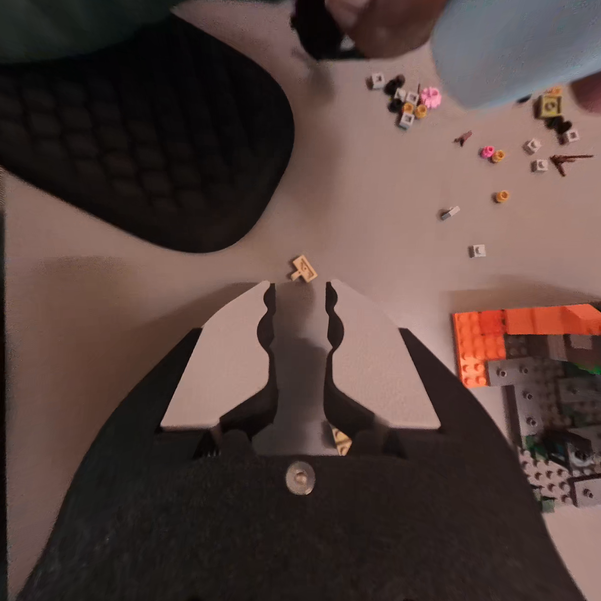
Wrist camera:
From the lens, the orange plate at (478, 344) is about 16.3 centimeters away.
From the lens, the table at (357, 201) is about 16.9 centimeters away.
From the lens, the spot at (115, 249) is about 15.2 centimeters away.
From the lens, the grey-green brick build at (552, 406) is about 16.5 centimeters away.
